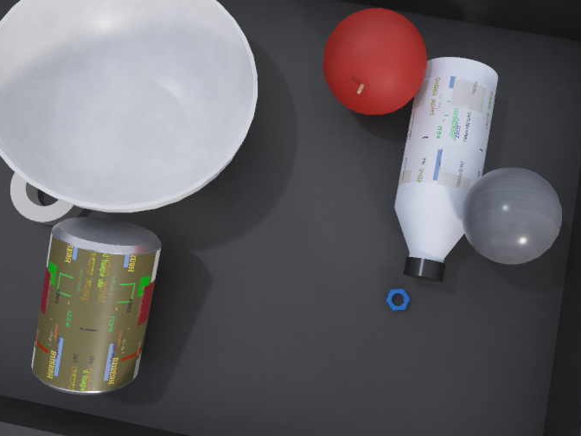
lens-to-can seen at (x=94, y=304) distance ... 41.9 cm
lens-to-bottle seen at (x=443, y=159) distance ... 43.9 cm
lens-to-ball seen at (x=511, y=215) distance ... 38.5 cm
